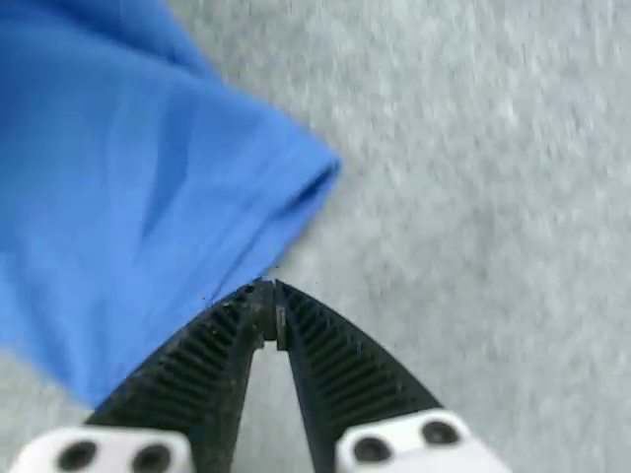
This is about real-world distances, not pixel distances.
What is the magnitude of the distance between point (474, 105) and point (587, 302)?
14.3 cm

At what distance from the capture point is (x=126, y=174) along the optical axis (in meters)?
0.197

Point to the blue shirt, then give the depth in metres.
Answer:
[149,168], 0.198 metres

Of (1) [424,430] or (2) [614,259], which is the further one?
(2) [614,259]

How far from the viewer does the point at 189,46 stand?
191 millimetres

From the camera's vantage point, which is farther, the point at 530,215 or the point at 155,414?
the point at 530,215

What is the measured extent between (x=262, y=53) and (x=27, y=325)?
0.160 meters

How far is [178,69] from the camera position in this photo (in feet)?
0.626

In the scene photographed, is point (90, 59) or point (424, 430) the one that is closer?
point (424, 430)

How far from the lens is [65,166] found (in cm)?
19.2

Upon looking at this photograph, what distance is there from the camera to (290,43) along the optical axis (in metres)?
0.203

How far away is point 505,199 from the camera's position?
0.806ft

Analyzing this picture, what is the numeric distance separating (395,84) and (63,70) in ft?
0.481

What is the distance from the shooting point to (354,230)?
230mm

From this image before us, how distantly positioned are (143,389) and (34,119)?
0.485ft

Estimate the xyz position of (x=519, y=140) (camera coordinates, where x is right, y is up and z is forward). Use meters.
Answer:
(0.111, 0.048, 0.238)

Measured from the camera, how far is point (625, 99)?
24.5cm

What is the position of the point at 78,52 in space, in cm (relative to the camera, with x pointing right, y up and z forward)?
(-9.4, 7.2, 18.2)
